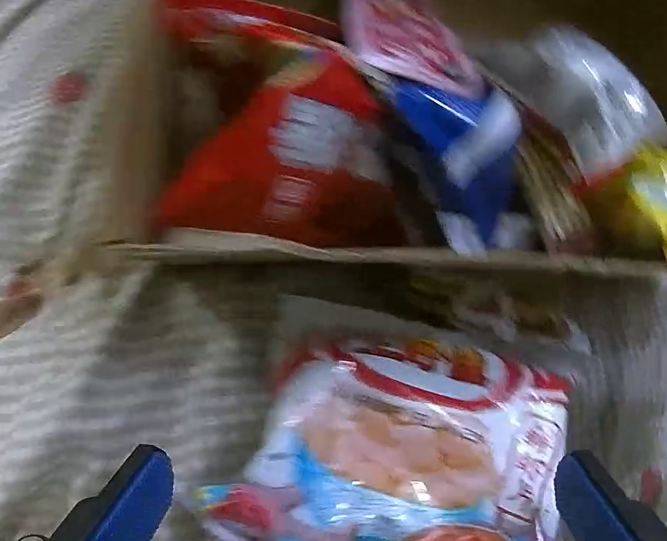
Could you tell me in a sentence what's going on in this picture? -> A gripper with dark blue fingertips is over a shiny plastic package on a striped cloth, beside a cardboard box full of colorful packets.
Taking 11 centimeters as the threshold, is the point at 448,2 beyond it from the camera? -> Yes
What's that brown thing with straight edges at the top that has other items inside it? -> It's an open cardboard box.
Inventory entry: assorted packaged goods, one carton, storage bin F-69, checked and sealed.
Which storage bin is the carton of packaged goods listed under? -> Bin F-69
I need to know: is the red bag seen at 301,145 over 18 centimeters from the camera? -> No
Calculate the distance from the red bag seen at 301,145 to the point at 541,223. (in cm) Number only. -> 11.1
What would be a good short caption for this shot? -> Reaching for a package beside a full box
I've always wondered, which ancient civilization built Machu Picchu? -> The Inca
